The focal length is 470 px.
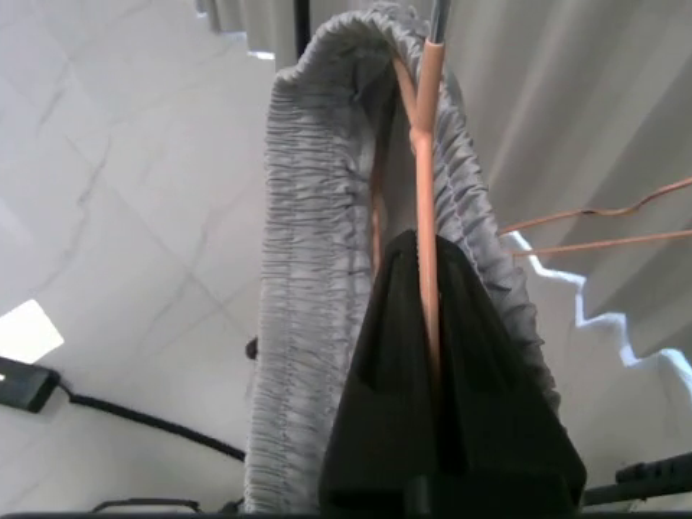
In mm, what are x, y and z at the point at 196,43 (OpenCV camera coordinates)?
(-590, -858, 1887)

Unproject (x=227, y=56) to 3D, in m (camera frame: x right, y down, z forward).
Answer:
(-0.463, -0.794, 1.853)

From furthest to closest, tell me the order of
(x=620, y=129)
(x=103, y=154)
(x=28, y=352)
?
1. (x=103, y=154)
2. (x=28, y=352)
3. (x=620, y=129)

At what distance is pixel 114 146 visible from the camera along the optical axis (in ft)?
5.200

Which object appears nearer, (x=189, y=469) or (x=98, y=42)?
(x=189, y=469)

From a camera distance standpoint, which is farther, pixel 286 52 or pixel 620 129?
pixel 286 52

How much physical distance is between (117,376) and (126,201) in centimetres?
56.2

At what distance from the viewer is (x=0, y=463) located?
3.492 ft

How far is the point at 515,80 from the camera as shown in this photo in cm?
109.7

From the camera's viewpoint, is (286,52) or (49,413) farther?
(286,52)

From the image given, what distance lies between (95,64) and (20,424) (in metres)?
1.316

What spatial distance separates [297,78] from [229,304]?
1163mm

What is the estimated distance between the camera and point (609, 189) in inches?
41.50

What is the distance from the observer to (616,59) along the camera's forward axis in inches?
34.91

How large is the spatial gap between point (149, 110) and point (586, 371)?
1643mm

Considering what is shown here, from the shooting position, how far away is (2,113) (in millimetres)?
1624

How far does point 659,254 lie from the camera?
40.31 inches

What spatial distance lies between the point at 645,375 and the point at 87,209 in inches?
66.27

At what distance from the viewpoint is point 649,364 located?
1235mm

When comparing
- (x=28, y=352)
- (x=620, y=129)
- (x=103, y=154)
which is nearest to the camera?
(x=620, y=129)

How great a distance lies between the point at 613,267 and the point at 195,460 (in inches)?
45.27

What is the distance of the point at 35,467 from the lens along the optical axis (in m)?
1.065

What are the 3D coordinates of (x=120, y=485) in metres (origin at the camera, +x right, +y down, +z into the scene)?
(-0.496, 0.498, 1.055)
